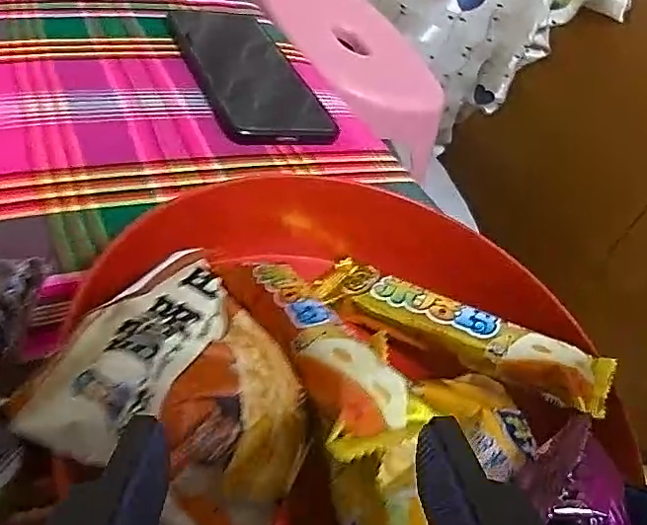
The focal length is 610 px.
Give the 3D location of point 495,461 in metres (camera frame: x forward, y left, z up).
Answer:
(0.177, -0.054, -0.061)

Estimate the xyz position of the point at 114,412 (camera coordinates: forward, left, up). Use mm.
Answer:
(134, 49, -35)

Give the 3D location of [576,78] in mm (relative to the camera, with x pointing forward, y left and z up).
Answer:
(905, -417, 302)

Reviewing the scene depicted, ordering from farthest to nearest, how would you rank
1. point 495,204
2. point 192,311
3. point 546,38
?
point 495,204
point 546,38
point 192,311

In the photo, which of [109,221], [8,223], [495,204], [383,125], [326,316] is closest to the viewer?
[326,316]

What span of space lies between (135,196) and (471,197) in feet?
3.000

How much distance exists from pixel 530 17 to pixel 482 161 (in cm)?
31.7

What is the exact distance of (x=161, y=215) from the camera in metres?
0.206

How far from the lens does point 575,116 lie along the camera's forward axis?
3.020 ft

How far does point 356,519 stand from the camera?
0.160 m

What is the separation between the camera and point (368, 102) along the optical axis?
0.579 m

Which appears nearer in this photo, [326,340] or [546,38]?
[326,340]

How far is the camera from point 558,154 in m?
0.960

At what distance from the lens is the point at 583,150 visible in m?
0.921

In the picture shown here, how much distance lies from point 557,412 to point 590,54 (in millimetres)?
835

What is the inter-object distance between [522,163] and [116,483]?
1.023 meters

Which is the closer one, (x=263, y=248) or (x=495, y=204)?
(x=263, y=248)

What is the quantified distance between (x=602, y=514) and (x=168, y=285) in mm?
142

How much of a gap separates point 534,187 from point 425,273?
80.3 centimetres

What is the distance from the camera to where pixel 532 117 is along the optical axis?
0.984m

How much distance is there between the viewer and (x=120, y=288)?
18.9 cm

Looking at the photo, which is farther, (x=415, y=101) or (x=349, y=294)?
(x=415, y=101)

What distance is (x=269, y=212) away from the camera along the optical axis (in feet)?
0.840
